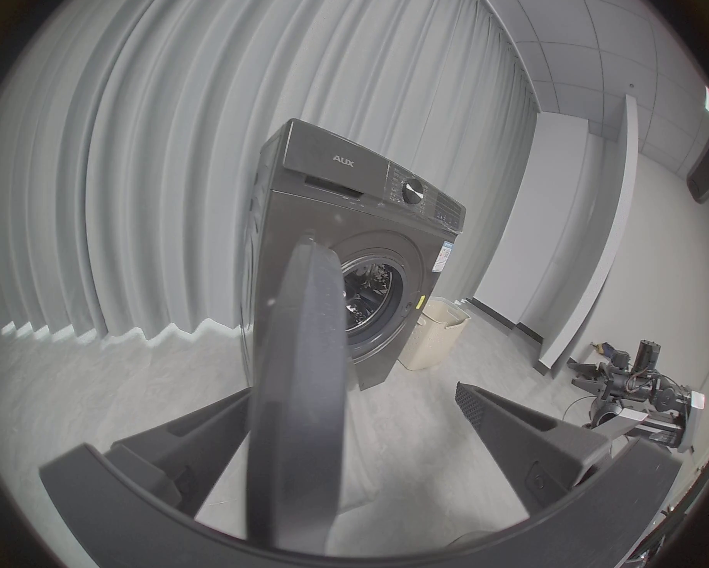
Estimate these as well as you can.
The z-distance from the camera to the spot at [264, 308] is 40 cm.
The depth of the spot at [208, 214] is 66 cm.
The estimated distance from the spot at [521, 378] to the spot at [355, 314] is 154 cm.
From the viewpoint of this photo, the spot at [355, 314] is 78 cm away.
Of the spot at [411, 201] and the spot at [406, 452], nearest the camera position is the spot at [411, 201].
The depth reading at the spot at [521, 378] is 121 cm.
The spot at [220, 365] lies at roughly 72 cm from the camera.
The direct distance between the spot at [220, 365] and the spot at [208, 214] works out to 62 cm.
